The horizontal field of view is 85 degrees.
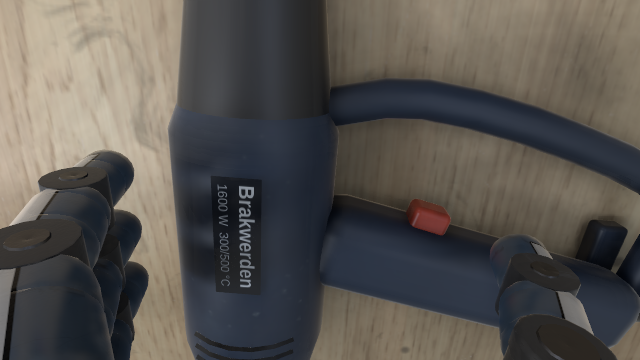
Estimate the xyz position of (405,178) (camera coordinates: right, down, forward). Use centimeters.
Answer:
(4.8, -0.1, 19.6)

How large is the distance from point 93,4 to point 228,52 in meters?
0.11

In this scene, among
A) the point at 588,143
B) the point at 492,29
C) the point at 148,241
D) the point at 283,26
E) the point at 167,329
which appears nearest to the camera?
the point at 283,26

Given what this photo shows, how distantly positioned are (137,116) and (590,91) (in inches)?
9.28

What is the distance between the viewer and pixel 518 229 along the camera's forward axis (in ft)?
0.67

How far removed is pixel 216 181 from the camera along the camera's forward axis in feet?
0.40

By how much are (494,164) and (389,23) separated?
0.307 ft

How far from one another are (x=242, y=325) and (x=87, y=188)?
0.09m

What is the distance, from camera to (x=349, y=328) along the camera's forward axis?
0.24 m

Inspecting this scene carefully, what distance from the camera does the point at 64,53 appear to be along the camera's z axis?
18.1 centimetres

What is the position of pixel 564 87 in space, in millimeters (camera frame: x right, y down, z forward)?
(122, -46, 174)

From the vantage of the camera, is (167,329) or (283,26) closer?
(283,26)

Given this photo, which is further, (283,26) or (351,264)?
(351,264)

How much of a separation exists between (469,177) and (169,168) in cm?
17.0

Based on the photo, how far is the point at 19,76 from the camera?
7.33 inches

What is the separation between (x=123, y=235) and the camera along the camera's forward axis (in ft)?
0.39

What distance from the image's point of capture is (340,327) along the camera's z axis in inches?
9.31

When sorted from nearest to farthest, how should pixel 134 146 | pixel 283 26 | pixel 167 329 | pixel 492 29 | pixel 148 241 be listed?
1. pixel 283 26
2. pixel 492 29
3. pixel 134 146
4. pixel 148 241
5. pixel 167 329

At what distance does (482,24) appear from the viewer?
0.17 m

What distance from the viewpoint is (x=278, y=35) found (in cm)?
11.5

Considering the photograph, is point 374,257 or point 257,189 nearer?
point 257,189

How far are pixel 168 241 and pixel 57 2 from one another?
0.456ft

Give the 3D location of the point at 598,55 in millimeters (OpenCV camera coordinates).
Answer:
(134, -60, 168)
